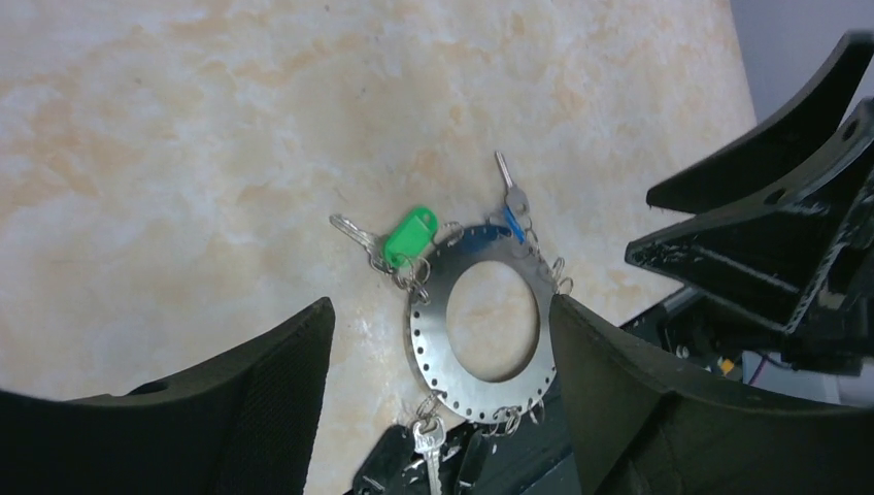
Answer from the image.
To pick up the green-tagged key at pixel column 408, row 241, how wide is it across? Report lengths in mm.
23 mm
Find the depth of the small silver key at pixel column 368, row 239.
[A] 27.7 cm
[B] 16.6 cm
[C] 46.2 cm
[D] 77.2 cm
[A]
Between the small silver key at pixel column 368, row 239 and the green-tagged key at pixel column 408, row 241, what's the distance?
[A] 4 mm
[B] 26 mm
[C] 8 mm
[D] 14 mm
[B]
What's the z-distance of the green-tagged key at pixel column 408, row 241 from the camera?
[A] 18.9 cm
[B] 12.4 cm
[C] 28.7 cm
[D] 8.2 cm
[C]
